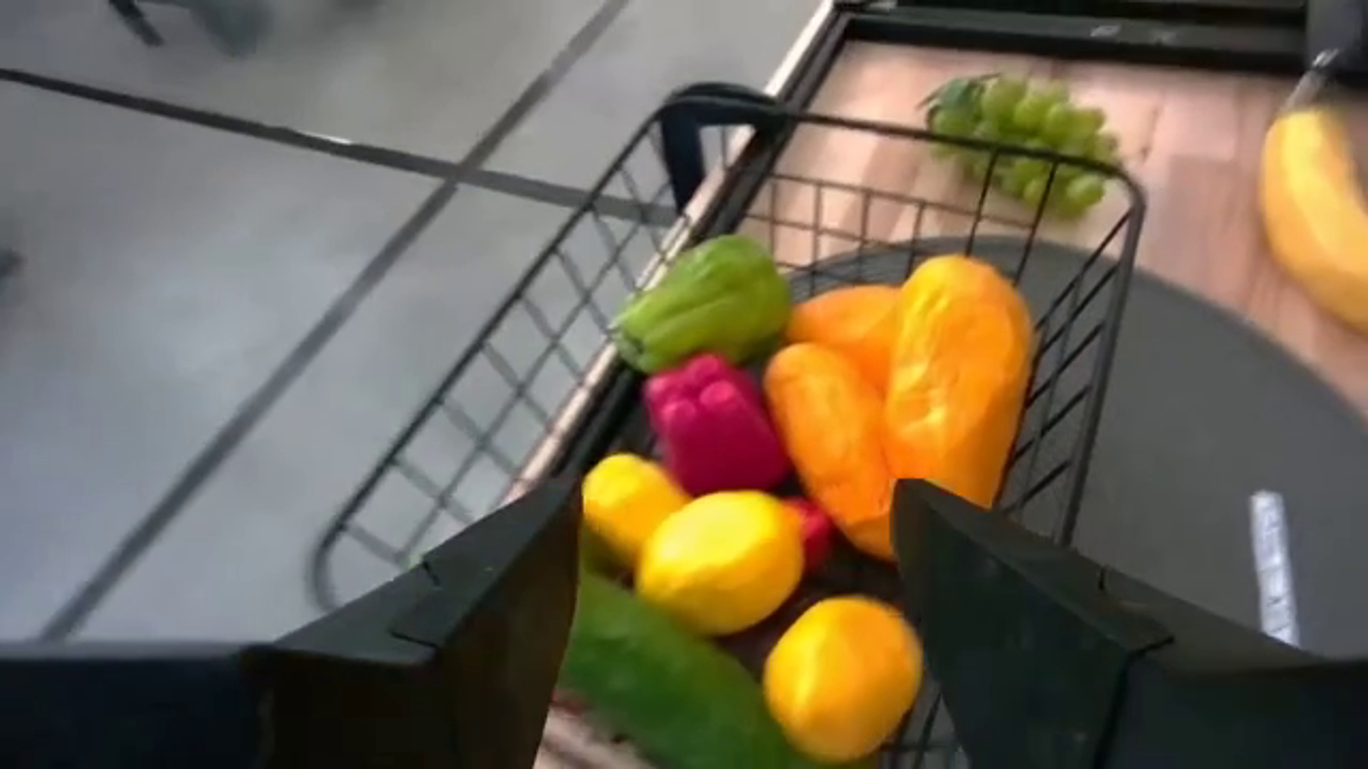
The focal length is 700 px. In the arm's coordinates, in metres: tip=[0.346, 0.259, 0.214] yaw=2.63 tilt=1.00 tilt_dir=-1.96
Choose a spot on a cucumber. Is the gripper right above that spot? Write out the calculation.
Cucumber: pixel (667, 691)
Spot straight below the gripper: (809, 718)
Gap right in the image ≈ -0.049 m
Gap up in the image ≈ 0.012 m
Image right, in the arm's axes = (cos(yaw), sin(yaw)) = (cos(2.63), sin(2.63)) = (-0.872, 0.490)
Image up, in the arm's axes = (-sin(yaw), cos(yaw)) = (-0.490, -0.872)
Move = gap right * image right + gap up * image up = -0.049 * (-0.872, 0.490) + 0.012 * (-0.490, -0.872) = (0.037, -0.034) m
New position = tip + move = (0.346, 0.259) + (0.037, -0.034) = (0.383, 0.225) m
Distance to move = sqrt(0.037^2 + (-0.034)^2) = 0.050 m
Lined up (within 0.02 m)? 0.050 >= 0.02, so no
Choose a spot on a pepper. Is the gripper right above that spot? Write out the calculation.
Pepper: pixel (714, 308)
Spot straight below the gripper: (809, 718)
Gap right in the image ≈ -0.025 m
Gap up in the image ≈ 0.184 m
Image right, in the arm's axes = (cos(yaw), sin(yaw)) = (cos(2.63), sin(2.63)) = (-0.872, 0.490)
Image up, in the arm's axes = (-sin(yaw), cos(yaw)) = (-0.490, -0.872)
Move = gap right * image right + gap up * image up = -0.025 * (-0.872, 0.490) + 0.184 * (-0.490, -0.872) = (-0.068, -0.173) m
New position = tip + move = (0.346, 0.259) + (-0.068, -0.173) = (0.278, 0.086) m
Distance to move = sqrt((-0.068)^2 + (-0.173)^2) = 0.186 m
Lined up (within 0.02 m)? 0.186 >= 0.02, so no
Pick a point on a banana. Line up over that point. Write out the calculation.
Banana: pixel (1309, 184)
Spot straight below the gripper: (809, 718)
Gap right in the image ≈ 0.297 m
Gap up in the image ≈ 0.263 m
Image right, in the arm's axes = (cos(yaw), sin(yaw)) = (cos(2.63), sin(2.63)) = (-0.872, 0.490)
Image up, in the arm's axes = (-sin(yaw), cos(yaw)) = (-0.490, -0.872)
Move = gap right * image right + gap up * image up = 0.297 * (-0.872, 0.490) + 0.263 * (-0.490, -0.872) = (-0.388, -0.084) m
New position = tip + move = (0.346, 0.259) + (-0.388, -0.084) = (-0.042, 0.175) m
Distance to move = sqrt((-0.388)^2 + (-0.084)^2) = 0.397 m
Already lined up (within 0.02 m)? 0.397 >= 0.02, so no
